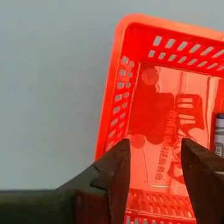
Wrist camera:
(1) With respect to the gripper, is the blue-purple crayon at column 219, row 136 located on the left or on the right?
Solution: Right.
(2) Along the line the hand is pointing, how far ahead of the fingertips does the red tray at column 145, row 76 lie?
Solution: 56 millimetres.
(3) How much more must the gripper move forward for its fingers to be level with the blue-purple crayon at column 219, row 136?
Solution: 45 millimetres.
